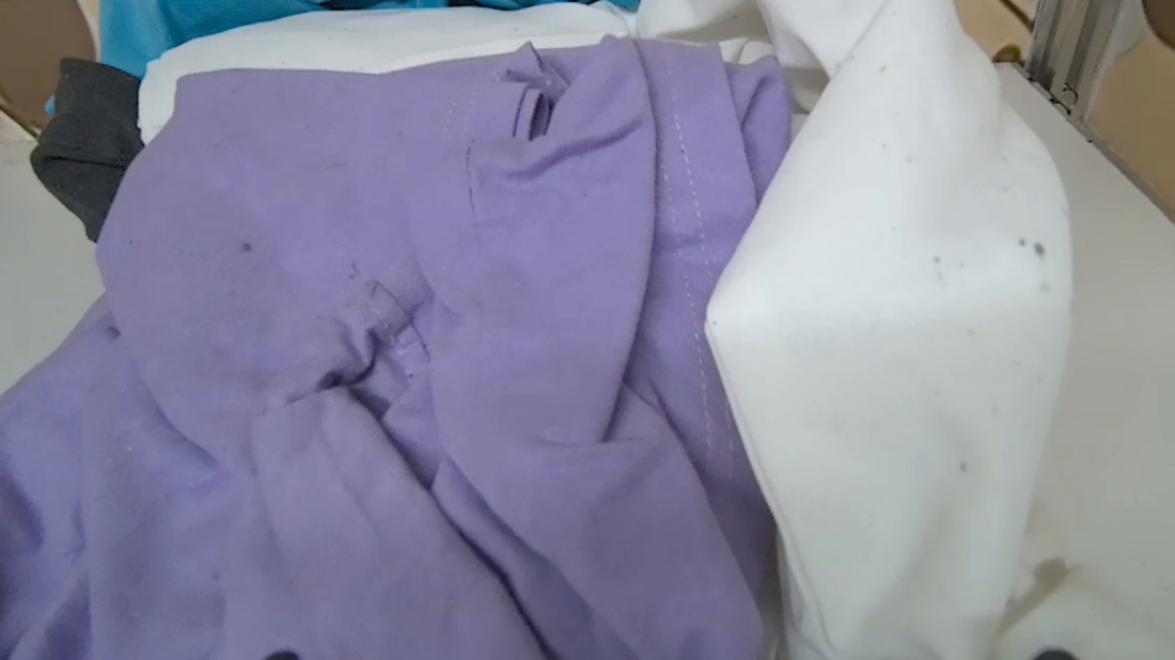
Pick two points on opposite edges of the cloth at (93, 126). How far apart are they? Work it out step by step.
Actual size: about 5.3 cm
Endpoints: (68, 208), (112, 68)
Apparent size = sqrt((112 - 68)^2 + (208 - 68)^2) = 147 px
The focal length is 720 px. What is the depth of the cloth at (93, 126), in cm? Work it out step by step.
Distance from the camera = focal length * actual size / apparent size = 720 * 5.3 / 147 = 26.0 cm
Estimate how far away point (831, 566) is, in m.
0.13
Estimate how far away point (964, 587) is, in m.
0.12
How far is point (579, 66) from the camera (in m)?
0.22
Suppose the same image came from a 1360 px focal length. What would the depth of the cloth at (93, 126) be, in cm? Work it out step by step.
Distance from the camera = focal length * actual size / apparent size = 1360 * 5.3 / 147 = 49.0 cm
